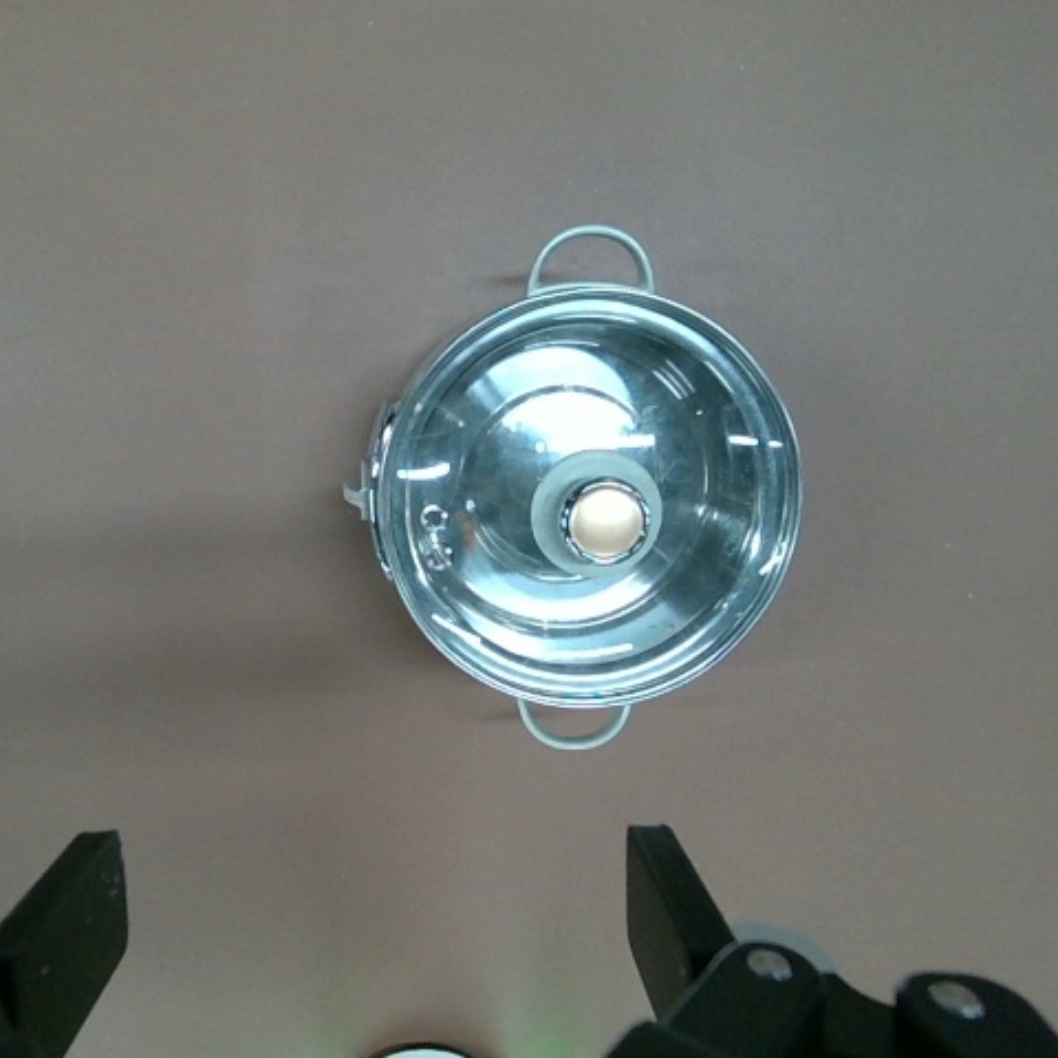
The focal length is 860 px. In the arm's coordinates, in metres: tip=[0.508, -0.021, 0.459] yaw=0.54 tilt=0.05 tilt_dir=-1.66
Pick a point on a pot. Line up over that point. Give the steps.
Pot: at (576, 494)
Where the gripper would land: (425, 540)
Gap right in the image ≈ 0.080 m
Gap up in the image ≈ 0.035 m
Image right, in the arm's axes = (cos(yaw), sin(yaw)) = (cos(0.54), sin(0.54)) = (0.858, 0.514)
Image up, in the arm's axes = (-sin(yaw), cos(yaw)) = (-0.514, 0.858)
Move = gap right × image right + gap up × image up = 0.080 × (0.858, 0.514) + 0.035 × (-0.514, 0.858) = (0.051, 0.071) m
New position = tip + move = (0.508, -0.021) + (0.051, 0.071) = (0.559, 0.050) m
Distance to move = √(0.051² + 0.071²) = 0.087 m
Lined up before moving (within 0.02 m)? 0.087 ≥ 0.02, so no
